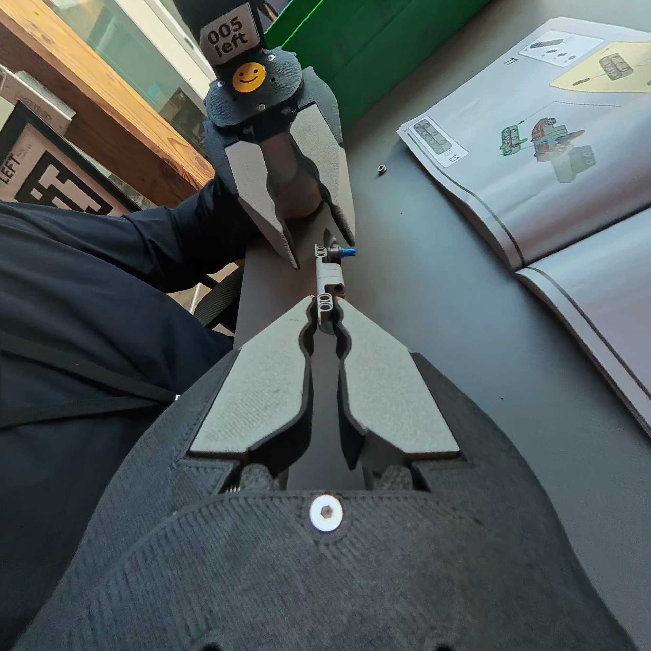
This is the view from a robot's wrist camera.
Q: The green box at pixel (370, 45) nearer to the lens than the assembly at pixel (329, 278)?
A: no
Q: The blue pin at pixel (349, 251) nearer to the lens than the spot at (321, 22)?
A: yes
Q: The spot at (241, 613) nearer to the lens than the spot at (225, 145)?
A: yes
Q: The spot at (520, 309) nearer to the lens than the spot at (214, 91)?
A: yes
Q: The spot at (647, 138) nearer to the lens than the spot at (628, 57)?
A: yes
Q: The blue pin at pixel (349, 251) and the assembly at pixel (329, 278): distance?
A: approx. 2.5 centimetres
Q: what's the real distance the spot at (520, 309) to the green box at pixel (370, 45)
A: approx. 31.5 centimetres
